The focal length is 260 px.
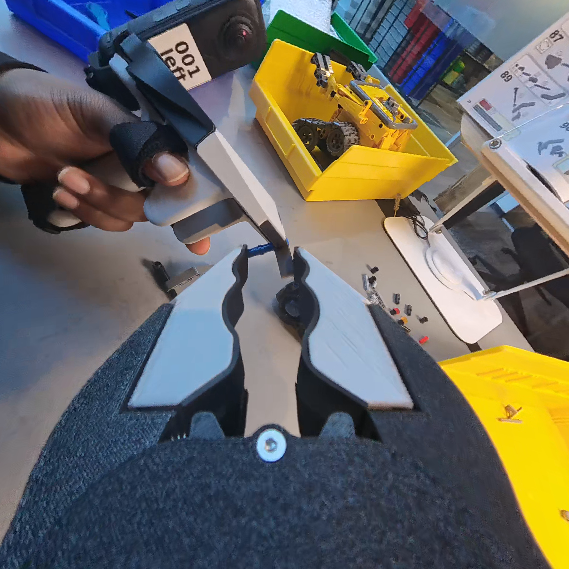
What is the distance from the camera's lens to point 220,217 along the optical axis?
0.166 meters

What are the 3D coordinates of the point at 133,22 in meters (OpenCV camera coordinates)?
(-0.098, -0.171, 0.160)

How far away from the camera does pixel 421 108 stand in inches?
160.44

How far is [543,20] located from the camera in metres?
2.747

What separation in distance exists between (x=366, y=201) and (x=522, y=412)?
0.365 metres

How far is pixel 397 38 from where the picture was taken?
13.234 feet

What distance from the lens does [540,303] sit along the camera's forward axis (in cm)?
245.0

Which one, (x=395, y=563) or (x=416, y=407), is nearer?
(x=395, y=563)

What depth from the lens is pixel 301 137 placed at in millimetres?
414

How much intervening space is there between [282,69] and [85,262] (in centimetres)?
38.5

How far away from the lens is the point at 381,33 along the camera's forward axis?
423.0 cm

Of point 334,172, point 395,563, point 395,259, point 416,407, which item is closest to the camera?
point 395,563

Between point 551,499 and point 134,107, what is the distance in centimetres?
54.1

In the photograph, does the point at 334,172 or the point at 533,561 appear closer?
the point at 533,561

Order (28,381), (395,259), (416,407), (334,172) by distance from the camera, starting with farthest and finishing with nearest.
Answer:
1. (395,259)
2. (334,172)
3. (28,381)
4. (416,407)

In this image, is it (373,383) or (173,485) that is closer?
(173,485)

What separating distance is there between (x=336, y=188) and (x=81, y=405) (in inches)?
14.60

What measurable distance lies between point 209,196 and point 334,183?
259mm

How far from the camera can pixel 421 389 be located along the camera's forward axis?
69mm

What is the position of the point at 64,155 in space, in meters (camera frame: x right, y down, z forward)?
(-0.133, -0.078, 0.150)

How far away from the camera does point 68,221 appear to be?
166 millimetres

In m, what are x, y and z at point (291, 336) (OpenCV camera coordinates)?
(0.006, 0.049, 0.258)

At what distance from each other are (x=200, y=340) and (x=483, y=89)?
18.25 inches
